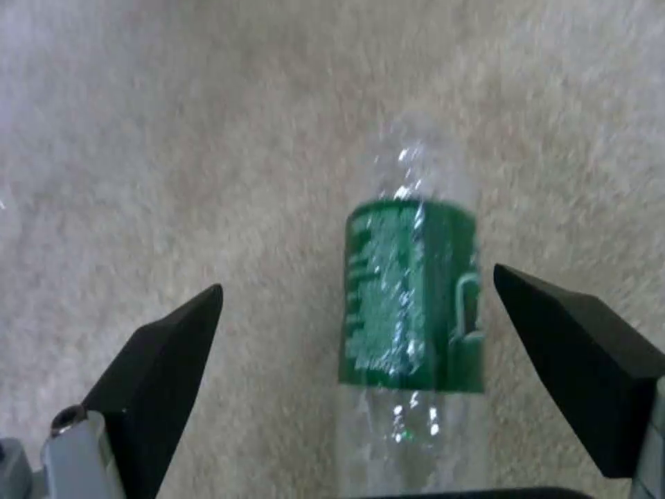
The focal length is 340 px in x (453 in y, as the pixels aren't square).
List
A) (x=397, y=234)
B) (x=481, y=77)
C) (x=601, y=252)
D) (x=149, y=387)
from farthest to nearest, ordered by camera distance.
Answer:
(x=481, y=77) → (x=601, y=252) → (x=397, y=234) → (x=149, y=387)

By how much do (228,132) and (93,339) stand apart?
4.64 inches

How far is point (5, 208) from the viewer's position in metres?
0.22

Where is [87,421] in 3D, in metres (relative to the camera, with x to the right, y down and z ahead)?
(-0.047, 0.026, 0.065)

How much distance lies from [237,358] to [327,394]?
4.9 centimetres

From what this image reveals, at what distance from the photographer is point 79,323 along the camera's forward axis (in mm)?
193

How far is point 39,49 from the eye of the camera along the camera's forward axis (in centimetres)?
25.2

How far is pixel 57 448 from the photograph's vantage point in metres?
0.06

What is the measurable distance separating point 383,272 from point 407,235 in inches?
0.53

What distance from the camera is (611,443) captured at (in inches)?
3.02

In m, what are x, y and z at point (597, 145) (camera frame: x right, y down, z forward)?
(0.145, -0.041, 0.185)

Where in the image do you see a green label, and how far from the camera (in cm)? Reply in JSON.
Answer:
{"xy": [410, 297], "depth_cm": 11.8}

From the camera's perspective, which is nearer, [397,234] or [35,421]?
[397,234]

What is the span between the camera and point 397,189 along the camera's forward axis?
138 mm

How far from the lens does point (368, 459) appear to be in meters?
0.12

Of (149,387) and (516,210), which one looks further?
(516,210)

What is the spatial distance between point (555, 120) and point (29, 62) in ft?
1.17

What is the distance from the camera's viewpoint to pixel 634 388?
7.1 cm
